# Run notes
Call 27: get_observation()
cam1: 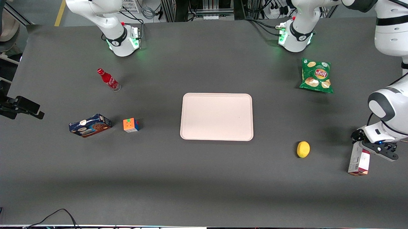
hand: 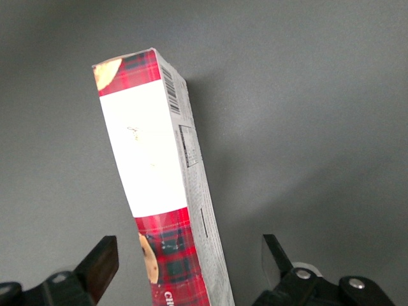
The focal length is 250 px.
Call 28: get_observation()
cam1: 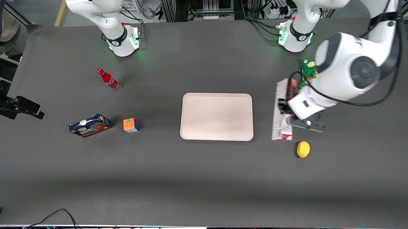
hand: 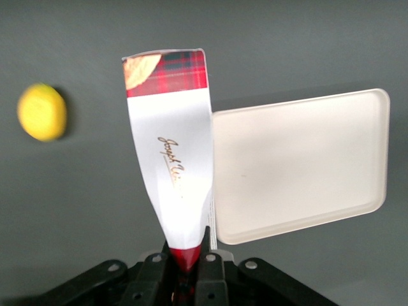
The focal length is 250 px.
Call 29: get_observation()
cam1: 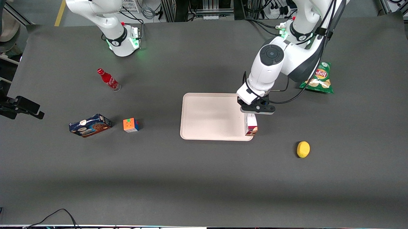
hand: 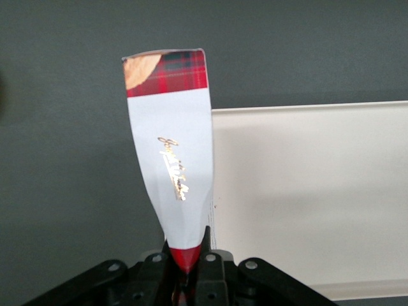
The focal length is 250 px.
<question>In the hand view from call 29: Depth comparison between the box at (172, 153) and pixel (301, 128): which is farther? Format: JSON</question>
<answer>{"value": "pixel (301, 128)"}</answer>
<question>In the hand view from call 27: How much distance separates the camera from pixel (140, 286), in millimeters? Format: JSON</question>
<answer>{"value_mm": 244}</answer>
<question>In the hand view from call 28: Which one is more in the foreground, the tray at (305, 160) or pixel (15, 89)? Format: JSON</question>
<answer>{"value": "pixel (15, 89)"}</answer>
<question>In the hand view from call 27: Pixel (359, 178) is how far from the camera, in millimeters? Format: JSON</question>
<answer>{"value_mm": 202}</answer>
